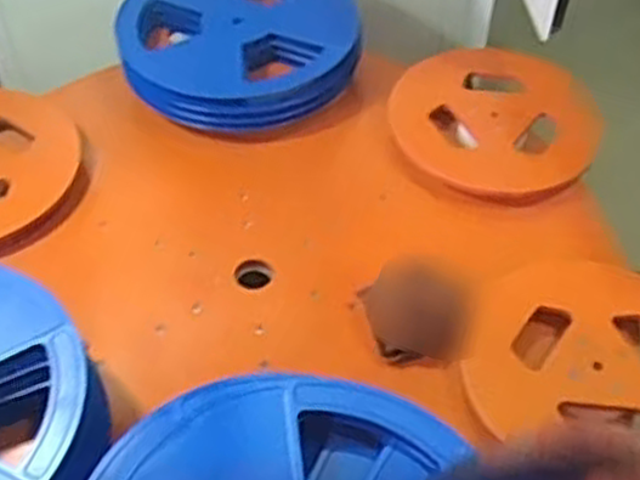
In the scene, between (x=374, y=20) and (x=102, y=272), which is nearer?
(x=102, y=272)

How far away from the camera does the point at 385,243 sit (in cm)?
100.7

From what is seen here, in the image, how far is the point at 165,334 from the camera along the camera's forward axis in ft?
3.118

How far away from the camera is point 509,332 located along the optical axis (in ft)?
2.986

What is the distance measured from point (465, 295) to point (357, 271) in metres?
0.123

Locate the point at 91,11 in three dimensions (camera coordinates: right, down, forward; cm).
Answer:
(-34.5, -34.5, 133.2)

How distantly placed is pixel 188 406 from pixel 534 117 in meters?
0.618

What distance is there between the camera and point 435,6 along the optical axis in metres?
1.387

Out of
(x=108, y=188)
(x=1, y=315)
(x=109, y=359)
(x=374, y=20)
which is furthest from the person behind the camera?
(x=374, y=20)

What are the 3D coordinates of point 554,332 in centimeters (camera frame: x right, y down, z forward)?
(24.5, 9.6, 92.1)

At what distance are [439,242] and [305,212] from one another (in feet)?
0.528

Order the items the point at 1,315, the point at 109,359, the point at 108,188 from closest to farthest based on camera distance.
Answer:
the point at 1,315 → the point at 109,359 → the point at 108,188

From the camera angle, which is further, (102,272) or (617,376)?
(102,272)

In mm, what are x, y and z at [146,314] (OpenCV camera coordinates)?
(-190, 81, 965)

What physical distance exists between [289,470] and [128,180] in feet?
1.715

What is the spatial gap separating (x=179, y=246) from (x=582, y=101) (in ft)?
1.860

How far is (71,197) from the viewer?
1067mm

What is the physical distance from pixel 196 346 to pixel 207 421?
23.5 cm

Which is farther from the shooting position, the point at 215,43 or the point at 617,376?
the point at 215,43

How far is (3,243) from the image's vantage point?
1.011 metres

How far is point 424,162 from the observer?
42.31 inches

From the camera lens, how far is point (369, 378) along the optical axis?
0.920 meters

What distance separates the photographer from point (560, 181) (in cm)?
103.4
